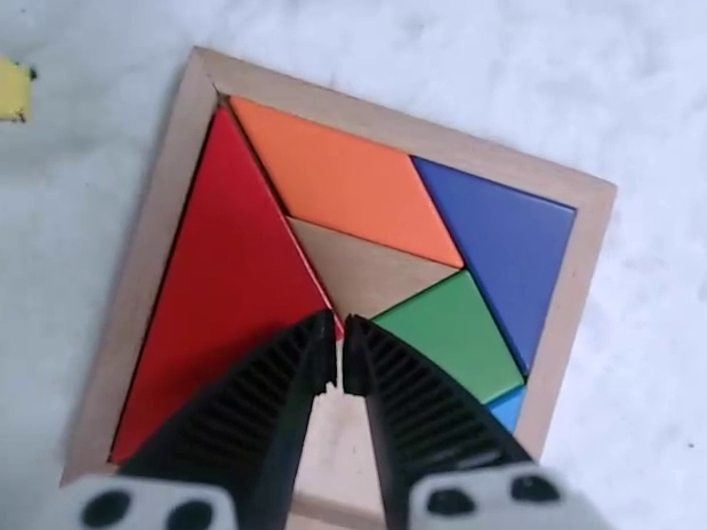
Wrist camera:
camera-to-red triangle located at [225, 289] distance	13.6cm
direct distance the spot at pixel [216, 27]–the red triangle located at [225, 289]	7.2cm
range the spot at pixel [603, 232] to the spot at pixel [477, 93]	5.1cm
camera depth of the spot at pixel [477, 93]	14.6cm
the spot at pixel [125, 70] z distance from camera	14.1cm
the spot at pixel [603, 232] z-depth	14.1cm
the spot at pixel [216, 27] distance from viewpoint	14.2cm
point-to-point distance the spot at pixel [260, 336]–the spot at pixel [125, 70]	8.1cm
